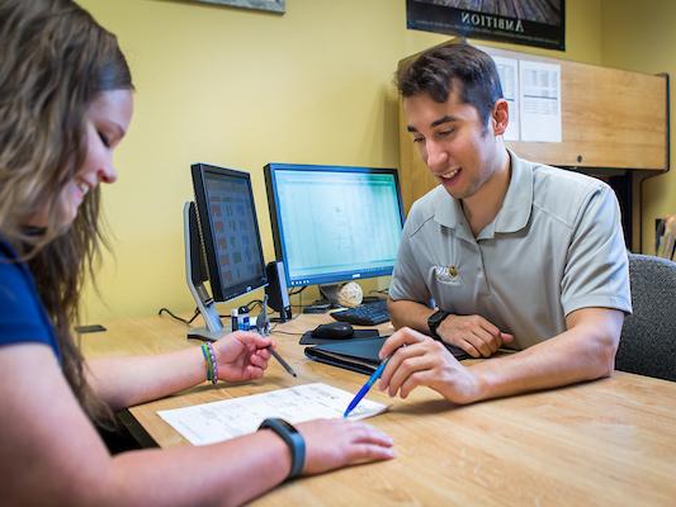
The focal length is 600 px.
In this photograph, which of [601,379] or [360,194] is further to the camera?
[360,194]

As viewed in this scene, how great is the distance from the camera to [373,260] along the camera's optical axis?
2184 mm

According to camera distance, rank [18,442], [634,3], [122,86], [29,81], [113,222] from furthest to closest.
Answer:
[634,3], [113,222], [122,86], [29,81], [18,442]

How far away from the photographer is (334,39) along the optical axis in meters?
2.34

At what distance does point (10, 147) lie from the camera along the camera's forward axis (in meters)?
0.56

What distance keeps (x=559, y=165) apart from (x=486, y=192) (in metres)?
1.33

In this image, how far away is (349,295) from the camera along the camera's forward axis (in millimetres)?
2075

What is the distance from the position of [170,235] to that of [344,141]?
788 millimetres

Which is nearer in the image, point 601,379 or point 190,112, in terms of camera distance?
point 601,379

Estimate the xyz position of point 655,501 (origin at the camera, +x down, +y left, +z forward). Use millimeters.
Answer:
(255, -326, 627)

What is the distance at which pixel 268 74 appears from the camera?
2195 mm

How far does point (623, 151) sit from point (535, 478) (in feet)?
8.31

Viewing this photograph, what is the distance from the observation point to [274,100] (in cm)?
222

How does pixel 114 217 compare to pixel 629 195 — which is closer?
pixel 114 217

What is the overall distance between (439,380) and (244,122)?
1.50 m

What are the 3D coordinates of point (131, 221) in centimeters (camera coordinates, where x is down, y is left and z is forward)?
(-11, 68, 197)

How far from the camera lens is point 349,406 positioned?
90cm

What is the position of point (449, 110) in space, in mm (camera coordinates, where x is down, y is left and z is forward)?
(-326, -255, 1385)

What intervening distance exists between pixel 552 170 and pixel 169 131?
4.05 ft

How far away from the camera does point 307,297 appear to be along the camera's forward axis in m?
2.27

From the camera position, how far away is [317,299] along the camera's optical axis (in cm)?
224

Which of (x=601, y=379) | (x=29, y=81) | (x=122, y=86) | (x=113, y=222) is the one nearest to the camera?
(x=29, y=81)

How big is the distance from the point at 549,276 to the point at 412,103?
0.51 meters
